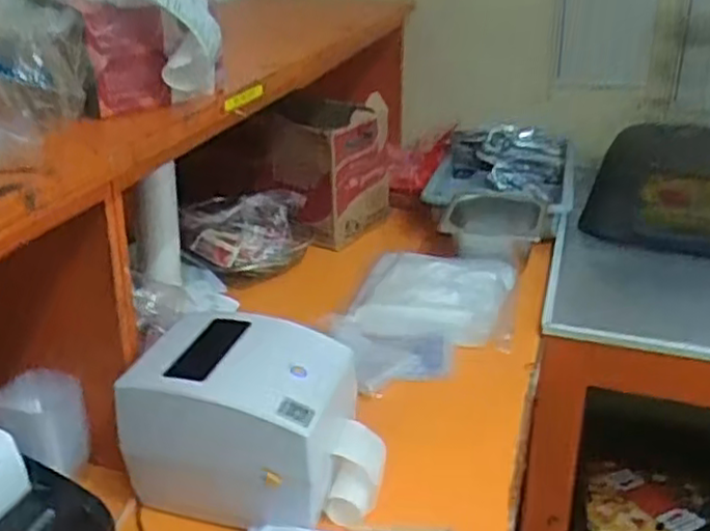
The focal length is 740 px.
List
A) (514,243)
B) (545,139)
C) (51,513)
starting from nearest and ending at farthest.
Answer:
(51,513) < (514,243) < (545,139)

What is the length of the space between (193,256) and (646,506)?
1.016 metres

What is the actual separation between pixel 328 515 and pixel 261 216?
2.179ft

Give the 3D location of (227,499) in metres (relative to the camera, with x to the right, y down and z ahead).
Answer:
(-0.130, 0.239, 0.756)

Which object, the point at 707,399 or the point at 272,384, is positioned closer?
the point at 272,384

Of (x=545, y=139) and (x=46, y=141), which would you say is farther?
(x=545, y=139)

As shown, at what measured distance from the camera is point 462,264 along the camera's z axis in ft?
4.239

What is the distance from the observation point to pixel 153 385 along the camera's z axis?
0.731 meters

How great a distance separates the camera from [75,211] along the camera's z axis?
0.704 m

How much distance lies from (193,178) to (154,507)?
73.4 cm

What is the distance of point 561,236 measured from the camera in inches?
53.83

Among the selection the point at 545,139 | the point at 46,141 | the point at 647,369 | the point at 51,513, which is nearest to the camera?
the point at 46,141

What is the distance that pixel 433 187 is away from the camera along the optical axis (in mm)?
1444

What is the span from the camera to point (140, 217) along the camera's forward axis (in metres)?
1.119

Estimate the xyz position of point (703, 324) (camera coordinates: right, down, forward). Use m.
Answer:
(0.614, 0.103, 1.306)

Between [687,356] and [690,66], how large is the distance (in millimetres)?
1053

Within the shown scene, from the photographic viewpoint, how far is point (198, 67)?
773mm

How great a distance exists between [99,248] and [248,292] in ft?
1.921

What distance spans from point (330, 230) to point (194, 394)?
0.871 m

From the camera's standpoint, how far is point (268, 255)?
129.2 centimetres

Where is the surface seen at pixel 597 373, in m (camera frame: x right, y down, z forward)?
(0.354, 0.158, 1.082)

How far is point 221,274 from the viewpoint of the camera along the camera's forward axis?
127.2 centimetres

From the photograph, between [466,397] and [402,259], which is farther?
[402,259]
